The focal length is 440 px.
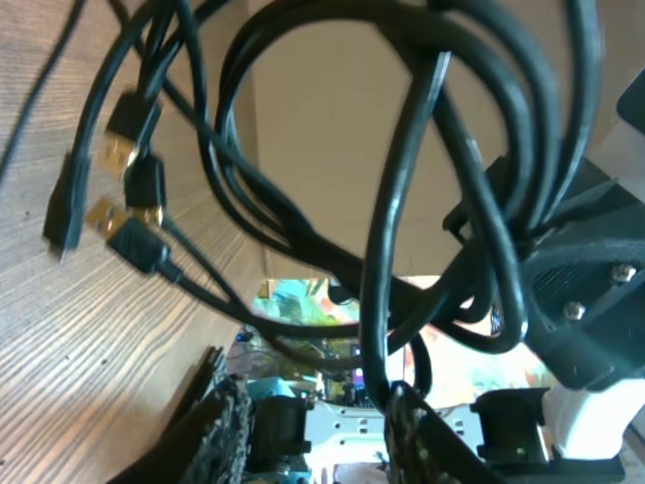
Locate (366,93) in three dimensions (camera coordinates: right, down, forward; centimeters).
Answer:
(8.7, -29.8, 87.5)

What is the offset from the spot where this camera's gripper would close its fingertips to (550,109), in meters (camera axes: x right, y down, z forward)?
(0.054, -0.065, 0.005)

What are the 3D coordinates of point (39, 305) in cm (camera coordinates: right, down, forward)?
(-19.8, 4.5, 30.3)

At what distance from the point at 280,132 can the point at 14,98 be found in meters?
0.65

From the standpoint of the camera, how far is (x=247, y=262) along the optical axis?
859 mm

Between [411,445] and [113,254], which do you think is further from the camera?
[113,254]

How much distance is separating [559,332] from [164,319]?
1.415 feet

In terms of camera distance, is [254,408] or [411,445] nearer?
[411,445]

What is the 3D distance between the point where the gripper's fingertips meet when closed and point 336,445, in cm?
42.6

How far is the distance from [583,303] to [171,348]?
46.0 centimetres

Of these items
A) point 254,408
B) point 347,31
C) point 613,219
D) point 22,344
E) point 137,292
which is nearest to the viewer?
point 613,219

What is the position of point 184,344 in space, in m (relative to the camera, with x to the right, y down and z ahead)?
(-0.176, 0.132, 0.556)

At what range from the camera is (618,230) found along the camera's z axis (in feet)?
0.46

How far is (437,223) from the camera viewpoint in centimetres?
95.7

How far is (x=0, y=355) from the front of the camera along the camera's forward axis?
271 millimetres

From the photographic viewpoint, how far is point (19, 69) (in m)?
0.28

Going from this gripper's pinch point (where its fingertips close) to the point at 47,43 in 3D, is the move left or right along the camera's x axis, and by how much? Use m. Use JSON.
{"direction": "left", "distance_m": 0.195}

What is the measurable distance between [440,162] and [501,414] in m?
0.57

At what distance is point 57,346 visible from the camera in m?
0.32

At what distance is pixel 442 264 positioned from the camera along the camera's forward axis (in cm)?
98.8

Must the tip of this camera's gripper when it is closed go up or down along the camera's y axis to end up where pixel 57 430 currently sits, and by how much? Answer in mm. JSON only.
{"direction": "down", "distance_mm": 107}

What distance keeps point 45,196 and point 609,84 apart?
0.96m

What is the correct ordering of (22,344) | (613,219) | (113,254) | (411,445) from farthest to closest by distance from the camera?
(113,254) → (22,344) → (613,219) → (411,445)

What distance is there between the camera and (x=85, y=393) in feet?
1.16

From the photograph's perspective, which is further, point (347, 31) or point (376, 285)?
point (347, 31)

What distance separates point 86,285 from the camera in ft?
1.17

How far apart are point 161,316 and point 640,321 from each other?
0.45 metres
